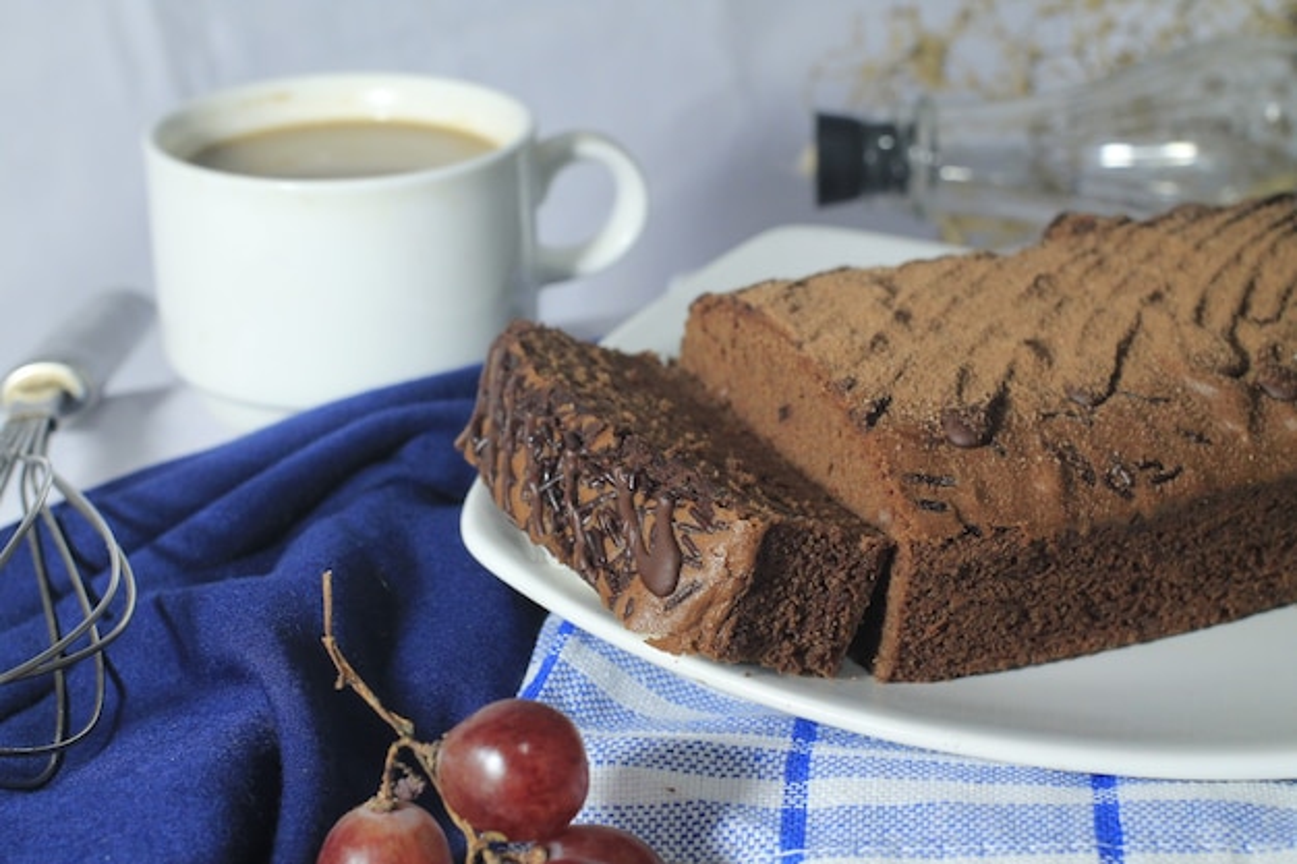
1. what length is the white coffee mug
I'd say 11cm.
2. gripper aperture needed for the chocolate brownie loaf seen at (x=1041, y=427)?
8cm wide.
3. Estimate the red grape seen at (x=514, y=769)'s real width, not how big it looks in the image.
Something like 2cm.
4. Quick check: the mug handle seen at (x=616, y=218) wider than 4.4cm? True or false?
False
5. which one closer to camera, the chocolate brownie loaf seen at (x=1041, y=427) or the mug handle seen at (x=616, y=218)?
The chocolate brownie loaf, I think.
